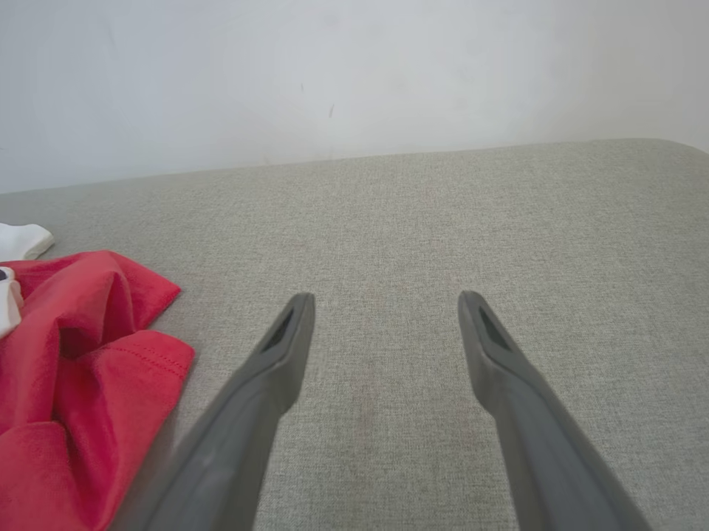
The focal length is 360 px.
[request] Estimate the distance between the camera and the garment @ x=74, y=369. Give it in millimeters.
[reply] 196 mm
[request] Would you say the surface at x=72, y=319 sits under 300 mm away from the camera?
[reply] yep
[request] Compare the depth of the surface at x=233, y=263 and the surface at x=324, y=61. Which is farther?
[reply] the surface at x=324, y=61
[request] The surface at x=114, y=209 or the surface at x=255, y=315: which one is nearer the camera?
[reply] the surface at x=255, y=315
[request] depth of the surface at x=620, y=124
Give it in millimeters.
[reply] 455 mm
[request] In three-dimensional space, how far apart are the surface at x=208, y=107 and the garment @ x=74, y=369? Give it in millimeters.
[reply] 423 mm
